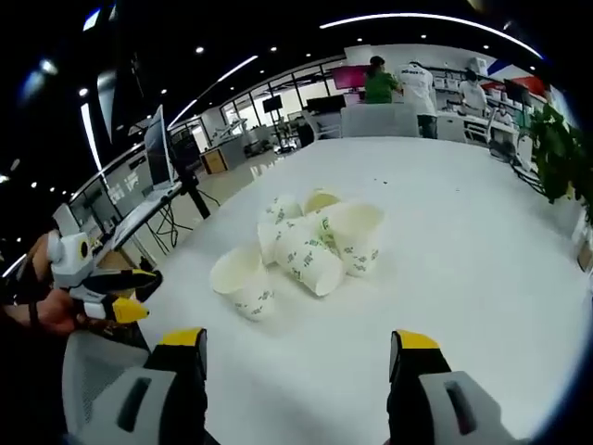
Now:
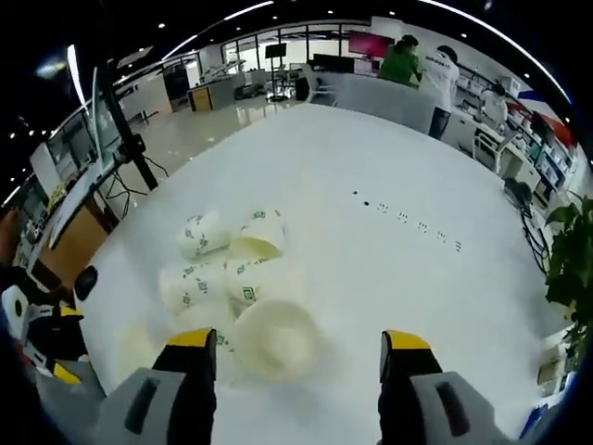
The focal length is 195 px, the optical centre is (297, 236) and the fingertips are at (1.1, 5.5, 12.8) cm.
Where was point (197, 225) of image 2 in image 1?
[275, 204]
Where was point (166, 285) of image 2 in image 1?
[264, 233]
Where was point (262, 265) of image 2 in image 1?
[332, 206]
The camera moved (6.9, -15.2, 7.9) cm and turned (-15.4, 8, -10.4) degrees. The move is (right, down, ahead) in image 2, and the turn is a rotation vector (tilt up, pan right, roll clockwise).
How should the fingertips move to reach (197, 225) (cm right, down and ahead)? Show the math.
Same point in image 1: (275, 204)
Lens distortion: small
Without the rotation = (275, 204) rotated by (15.4, -8, 10.4) degrees = (256, 138)
Shift in y = 138 - 225 = -87 px
Pixels from centre = 138 - 236 = -98 px
Depth = (focal length * move down - pixels from centre * move ahead) / shift = (195 * (-15.2) - (-98) * 7.9) / (-87) = (-2964 - (-774.2)) / (-87) = -2189.8 / (-87) = 25.2 cm
Right of the camera ≈ -14.1 cm
Down from the camera ≈ -1.5 cm
From the fingertips = (right, down, depth) - fingertips = (-14.1, -1.5, 25.2) - (1.1, 5.5, 12.8) = (-15.2, -7.0, 12.4) cm
Would closing now pinch that exact spot? no
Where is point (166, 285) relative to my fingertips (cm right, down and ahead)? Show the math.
Same point in image 1: (264, 233)
Lens distortion: too large to triangulate
Depth ≈ 18.4 cm
Right of the camera ≈ -15.1 cm
Down from the camera ≈ 5.6 cm
From the fingertips = (right, down, depth) - fingertips = (-15.1, 5.6, 18.4) - (1.1, 5.5, 12.8) = (-16.2, 0.1, 5.6) cm
Would closing now pinch that exact spot? no
